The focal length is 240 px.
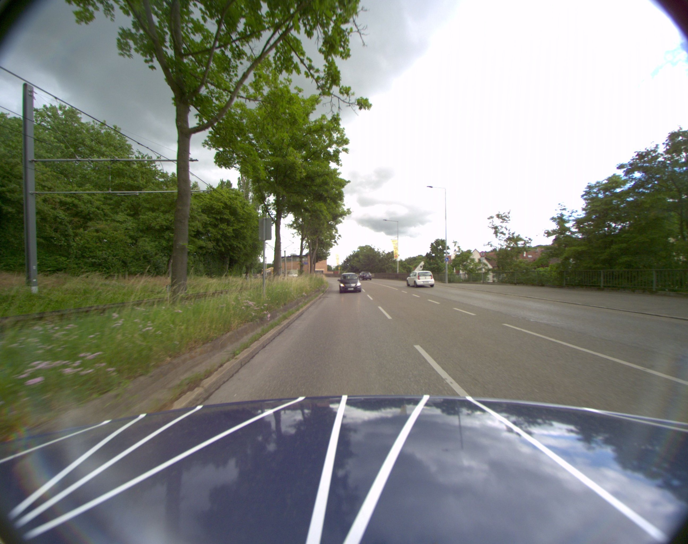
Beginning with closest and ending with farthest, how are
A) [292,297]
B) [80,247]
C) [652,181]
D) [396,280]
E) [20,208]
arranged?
[292,297]
[652,181]
[20,208]
[80,247]
[396,280]

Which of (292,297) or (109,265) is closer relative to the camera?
(292,297)

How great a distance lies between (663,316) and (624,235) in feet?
40.8

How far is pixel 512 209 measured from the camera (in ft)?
88.8

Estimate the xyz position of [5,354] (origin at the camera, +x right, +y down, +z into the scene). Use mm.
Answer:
(-3883, 908, 2759)

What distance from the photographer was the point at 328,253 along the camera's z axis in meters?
45.0

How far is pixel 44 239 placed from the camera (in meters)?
14.9

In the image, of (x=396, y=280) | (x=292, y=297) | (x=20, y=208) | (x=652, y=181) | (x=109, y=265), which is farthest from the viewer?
(x=396, y=280)

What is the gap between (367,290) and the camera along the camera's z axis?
69.6 ft

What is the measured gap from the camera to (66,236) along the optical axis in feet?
50.4

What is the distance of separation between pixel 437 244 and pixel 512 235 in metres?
14.5

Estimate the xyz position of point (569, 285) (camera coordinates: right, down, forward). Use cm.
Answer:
(1494, 73, 1609)

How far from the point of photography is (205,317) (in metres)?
4.88

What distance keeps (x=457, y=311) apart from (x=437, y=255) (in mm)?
35148

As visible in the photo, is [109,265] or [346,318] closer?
[346,318]

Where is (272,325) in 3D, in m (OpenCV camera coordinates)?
(-2.19, 1.53, 7.33)

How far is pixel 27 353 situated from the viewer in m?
2.62

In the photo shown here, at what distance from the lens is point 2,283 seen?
480 inches

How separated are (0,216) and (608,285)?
3325 cm

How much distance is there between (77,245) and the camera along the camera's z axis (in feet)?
52.3

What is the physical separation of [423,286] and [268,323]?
15452 mm

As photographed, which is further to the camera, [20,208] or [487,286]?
[487,286]

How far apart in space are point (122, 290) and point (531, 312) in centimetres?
2258
